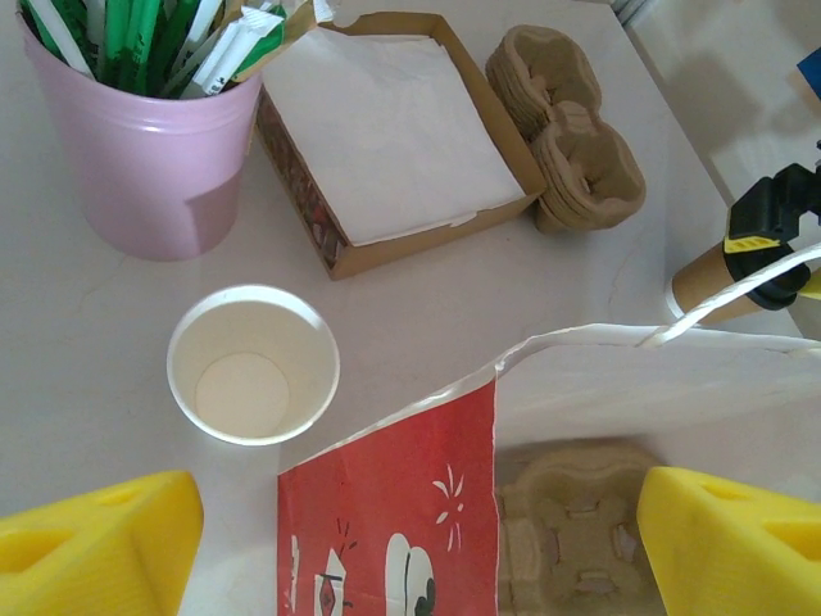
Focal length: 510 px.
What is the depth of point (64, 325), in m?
0.318
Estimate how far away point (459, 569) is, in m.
0.122
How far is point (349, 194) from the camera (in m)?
0.404
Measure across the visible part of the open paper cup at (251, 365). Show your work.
Physical size ≈ 8.7 cm
Endpoints: (167, 365), (339, 365)
Apparent size = 339 - 167 = 172 px
